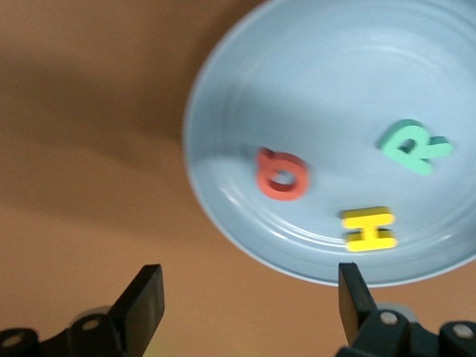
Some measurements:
To center the blue plate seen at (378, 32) on the tool axis, the gripper moves 61 millimeters to the right and 109 millimeters up.
The along-axis distance from the fingertips to the blue plate works out to 28 millimeters.
